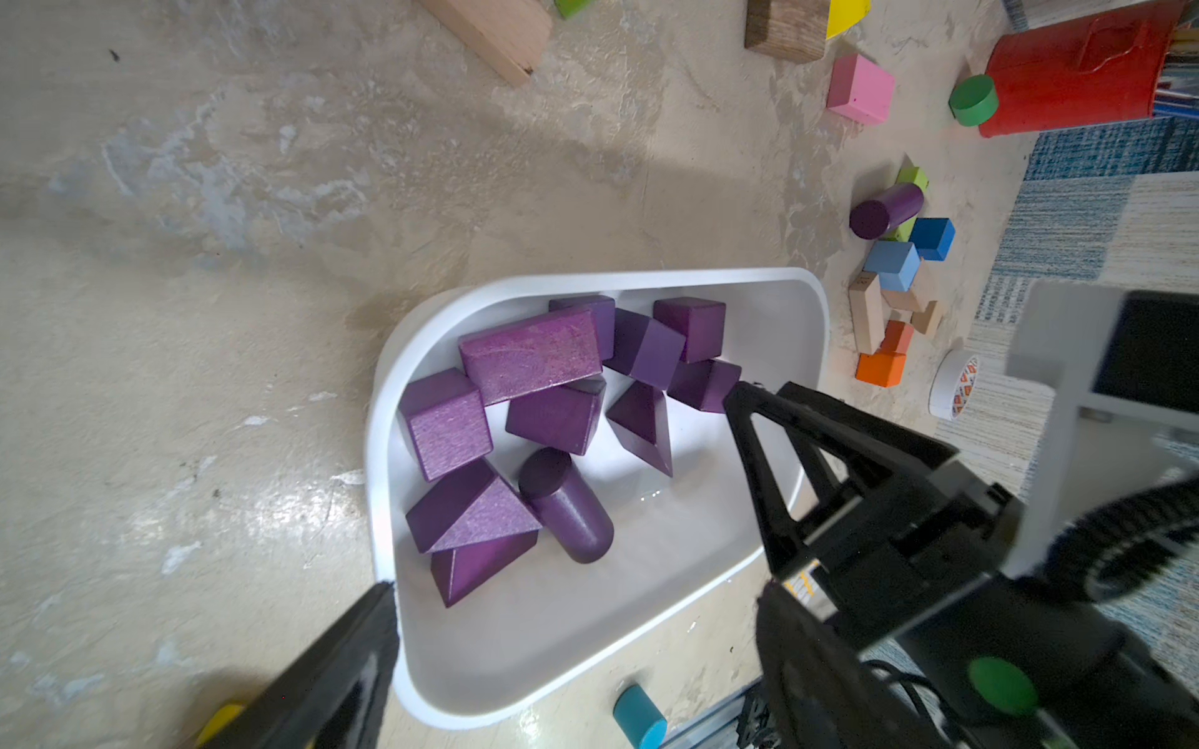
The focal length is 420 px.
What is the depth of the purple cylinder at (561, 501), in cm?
22.2
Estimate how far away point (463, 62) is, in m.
0.163
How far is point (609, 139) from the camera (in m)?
0.205
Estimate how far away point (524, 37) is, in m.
0.159
